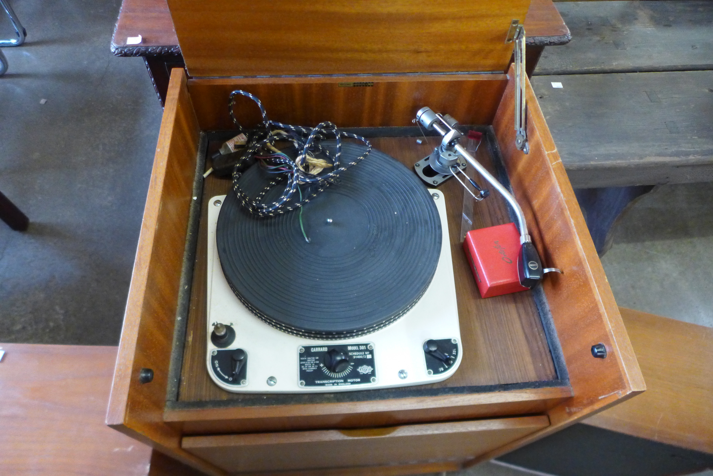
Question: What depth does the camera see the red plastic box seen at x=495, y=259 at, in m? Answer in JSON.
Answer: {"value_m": 0.837}

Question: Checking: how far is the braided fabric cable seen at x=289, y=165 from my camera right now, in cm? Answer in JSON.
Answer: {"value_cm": 87.8}

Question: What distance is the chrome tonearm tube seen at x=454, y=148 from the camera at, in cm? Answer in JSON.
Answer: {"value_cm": 90.5}

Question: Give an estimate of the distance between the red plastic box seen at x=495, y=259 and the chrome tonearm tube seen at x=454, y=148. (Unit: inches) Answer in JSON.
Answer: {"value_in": 7.0}

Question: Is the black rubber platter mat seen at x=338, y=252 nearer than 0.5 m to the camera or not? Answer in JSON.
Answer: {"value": false}

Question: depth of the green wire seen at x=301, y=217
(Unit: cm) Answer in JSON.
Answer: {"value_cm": 84.1}

